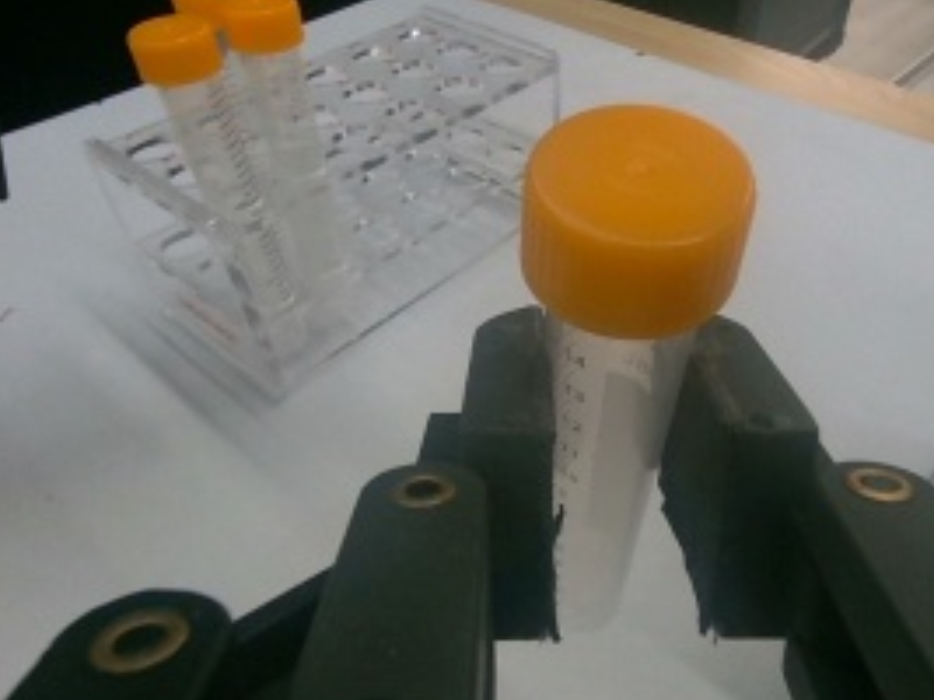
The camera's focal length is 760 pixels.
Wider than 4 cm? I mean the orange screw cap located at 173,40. No.
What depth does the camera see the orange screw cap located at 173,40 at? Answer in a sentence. The orange screw cap located at 173,40 sits 19 cm from the camera.
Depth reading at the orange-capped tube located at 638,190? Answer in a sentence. The camera is separated from the orange-capped tube located at 638,190 by 7 cm.
